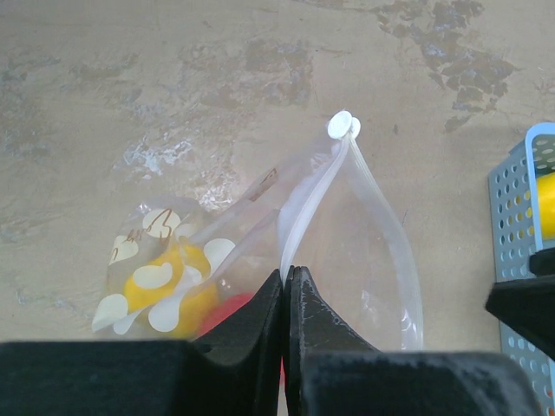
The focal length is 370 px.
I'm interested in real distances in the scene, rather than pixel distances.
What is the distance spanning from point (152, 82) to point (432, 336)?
0.38 metres

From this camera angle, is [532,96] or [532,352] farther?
[532,96]

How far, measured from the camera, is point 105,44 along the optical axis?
1.384 feet

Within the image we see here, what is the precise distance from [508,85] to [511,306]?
34.7cm

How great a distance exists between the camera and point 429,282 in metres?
0.34

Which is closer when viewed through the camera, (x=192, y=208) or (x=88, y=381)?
(x=88, y=381)

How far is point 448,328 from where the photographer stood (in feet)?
1.08

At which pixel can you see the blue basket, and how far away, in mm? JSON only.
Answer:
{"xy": [511, 208], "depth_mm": 310}

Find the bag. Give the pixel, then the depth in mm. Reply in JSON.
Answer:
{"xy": [372, 260], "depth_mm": 347}

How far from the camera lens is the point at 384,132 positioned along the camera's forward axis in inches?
14.96

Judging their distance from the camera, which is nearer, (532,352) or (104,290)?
(532,352)

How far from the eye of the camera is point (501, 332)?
0.32 meters

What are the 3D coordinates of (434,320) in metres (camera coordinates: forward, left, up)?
(0.332, -0.146, -0.104)

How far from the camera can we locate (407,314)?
13.13 inches

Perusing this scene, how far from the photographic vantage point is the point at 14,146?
397 mm

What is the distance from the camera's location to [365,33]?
1.347ft

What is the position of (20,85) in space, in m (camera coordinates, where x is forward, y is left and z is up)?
(0.414, 0.267, 0.128)

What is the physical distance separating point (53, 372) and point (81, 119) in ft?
1.39

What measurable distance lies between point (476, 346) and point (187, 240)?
0.28 m
